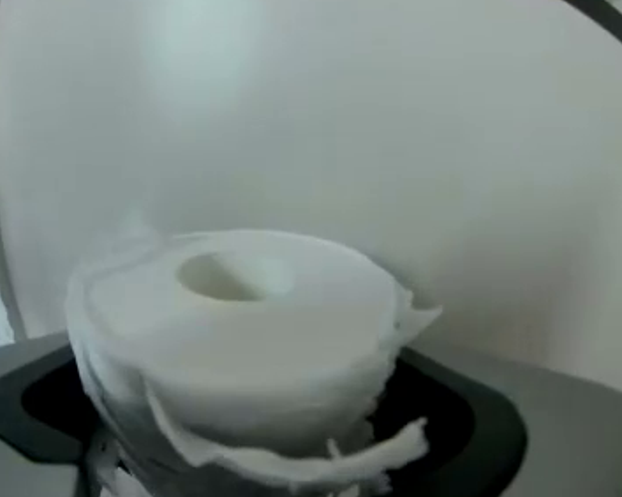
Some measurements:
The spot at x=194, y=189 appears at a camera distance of 14 centimeters.
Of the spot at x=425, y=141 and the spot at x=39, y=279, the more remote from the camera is the spot at x=39, y=279.
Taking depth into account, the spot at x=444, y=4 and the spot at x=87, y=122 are 23 centimeters apart.
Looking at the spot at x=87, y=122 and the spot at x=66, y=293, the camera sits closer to the spot at x=87, y=122.
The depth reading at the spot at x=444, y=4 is 9 centimeters.
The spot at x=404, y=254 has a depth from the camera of 14 centimeters.
